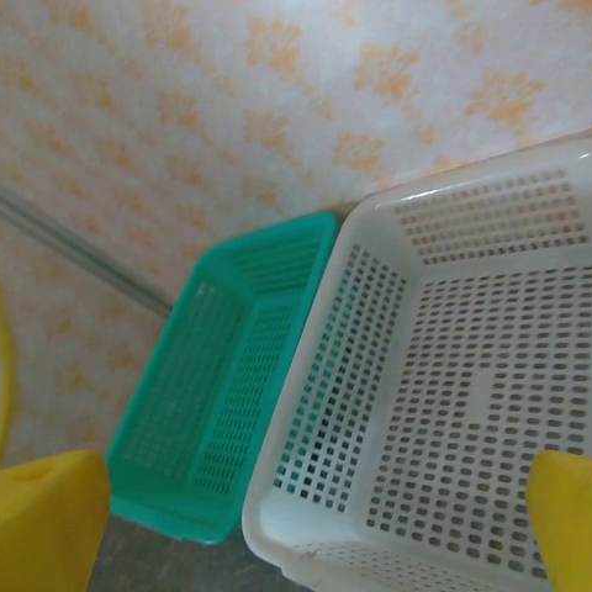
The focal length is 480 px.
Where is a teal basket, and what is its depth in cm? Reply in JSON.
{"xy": [184, 449], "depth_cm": 61.3}
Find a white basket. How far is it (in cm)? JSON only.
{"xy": [464, 350], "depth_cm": 45.0}
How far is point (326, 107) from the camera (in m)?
0.429
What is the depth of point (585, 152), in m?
0.362
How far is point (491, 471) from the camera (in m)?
0.376
